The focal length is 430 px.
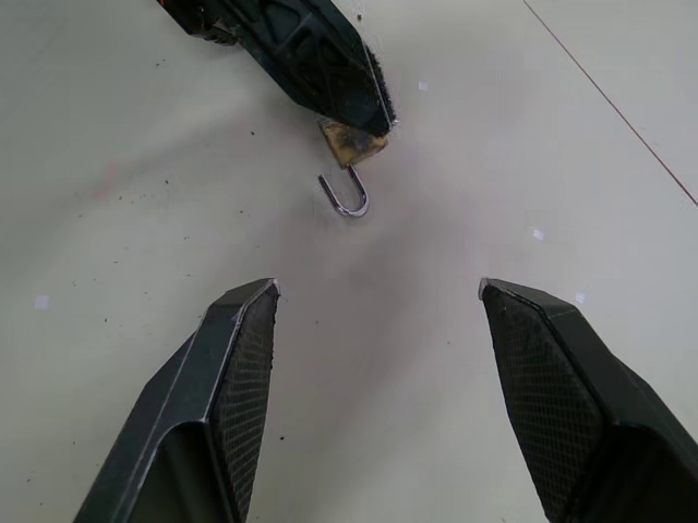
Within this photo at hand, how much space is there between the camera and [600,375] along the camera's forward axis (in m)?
0.06

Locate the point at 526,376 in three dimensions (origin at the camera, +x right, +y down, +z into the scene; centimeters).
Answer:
(3.4, 2.1, 7.9)

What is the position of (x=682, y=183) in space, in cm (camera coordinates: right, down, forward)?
(19.5, -4.5, 24.4)

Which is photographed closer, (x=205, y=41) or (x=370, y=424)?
(x=370, y=424)

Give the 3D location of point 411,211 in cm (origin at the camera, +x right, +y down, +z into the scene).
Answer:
(3.0, -2.2, 19.0)

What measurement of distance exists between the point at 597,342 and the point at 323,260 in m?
0.12

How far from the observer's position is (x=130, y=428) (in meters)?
0.06

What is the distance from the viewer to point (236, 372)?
0.225ft

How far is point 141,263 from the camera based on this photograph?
0.531 ft

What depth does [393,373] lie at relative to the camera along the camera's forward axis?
0.15m

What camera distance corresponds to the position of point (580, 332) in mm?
69

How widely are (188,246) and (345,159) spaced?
0.07 metres

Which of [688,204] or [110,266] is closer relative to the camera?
[110,266]

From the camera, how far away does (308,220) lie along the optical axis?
18.1 centimetres

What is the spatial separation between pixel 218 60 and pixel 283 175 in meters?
0.06

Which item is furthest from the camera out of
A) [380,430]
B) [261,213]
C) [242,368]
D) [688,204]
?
[688,204]

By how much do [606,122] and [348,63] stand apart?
18.8 cm

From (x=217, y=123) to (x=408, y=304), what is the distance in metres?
0.11

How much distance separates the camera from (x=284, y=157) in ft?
0.62

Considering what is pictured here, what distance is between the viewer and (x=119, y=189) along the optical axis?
17.0 cm

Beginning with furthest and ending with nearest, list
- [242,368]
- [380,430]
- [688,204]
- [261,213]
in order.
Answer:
[688,204], [261,213], [380,430], [242,368]

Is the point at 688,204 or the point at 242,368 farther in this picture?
the point at 688,204
